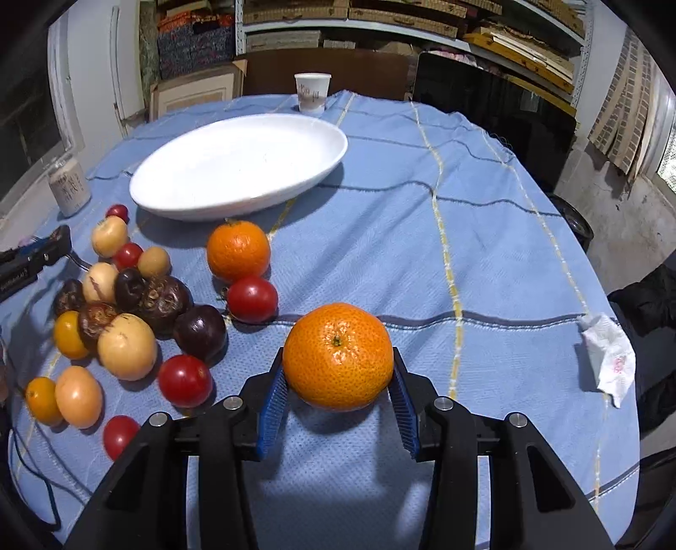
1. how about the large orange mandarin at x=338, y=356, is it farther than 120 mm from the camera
No.
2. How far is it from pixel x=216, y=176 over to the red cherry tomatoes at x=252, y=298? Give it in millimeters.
197 mm.
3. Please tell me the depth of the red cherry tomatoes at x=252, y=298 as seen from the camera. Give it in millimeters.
144 mm.
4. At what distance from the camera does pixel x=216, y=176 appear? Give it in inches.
10.0 in.
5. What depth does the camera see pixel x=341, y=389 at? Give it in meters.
0.090 m.
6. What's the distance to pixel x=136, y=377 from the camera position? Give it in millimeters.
112 mm.
